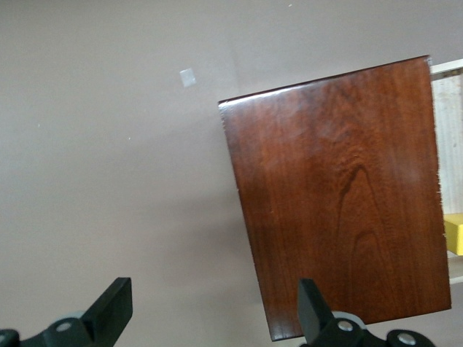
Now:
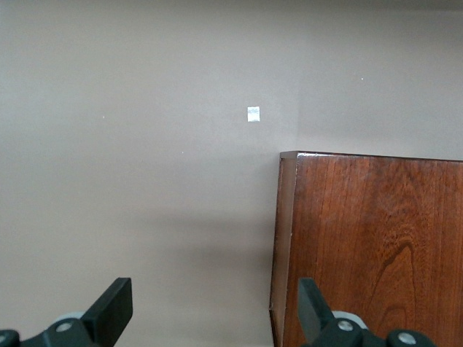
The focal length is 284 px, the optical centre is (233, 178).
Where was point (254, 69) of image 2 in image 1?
[174, 29]
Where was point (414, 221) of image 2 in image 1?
[361, 141]
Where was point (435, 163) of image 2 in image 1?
[367, 73]
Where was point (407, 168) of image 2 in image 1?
[338, 86]
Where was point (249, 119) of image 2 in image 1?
[185, 84]
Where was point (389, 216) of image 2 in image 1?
[333, 143]
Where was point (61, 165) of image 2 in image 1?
[15, 185]
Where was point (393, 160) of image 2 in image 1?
[321, 83]
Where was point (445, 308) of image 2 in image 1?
[413, 221]
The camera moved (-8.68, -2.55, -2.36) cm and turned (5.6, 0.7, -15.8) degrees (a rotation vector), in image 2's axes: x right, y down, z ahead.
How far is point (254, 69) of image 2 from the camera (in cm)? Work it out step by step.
Match in image 1: (174, 29)
Lens distortion: small
With the camera's turn undone = (174, 29) rotated by (-5.6, -0.7, 15.8) degrees = (210, 52)
Parallax in x = 210 - 254 = -44 px
Pixels from centre = 210 - 233 = -23 px
Depth = (focal length * move right - pixels from centre * move ahead) / parallax = (284 * (-8.68) - (-23) * (-2.36)) / (-44) = (-2465.12 - 54.28) / (-44) = -2519.4 / (-44) = 57.3 cm
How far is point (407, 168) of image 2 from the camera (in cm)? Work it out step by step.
Match in image 1: (338, 86)
Lens distortion: small
With the camera's turn undone = (338, 86) rotated by (-5.6, -0.7, 15.8) degrees = (349, 146)
Parallax in x = 349 - 407 = -58 px
Pixels from centre = 349 - 233 = 116 px
Depth = (focal length * move right - pixels from centre * move ahead) / parallax = (284 * (-8.68) - 116 * (-2.36)) / (-58) = (-2465.12 - (-273.76)) / (-58) = -2191.36 / (-58) = 37.8 cm
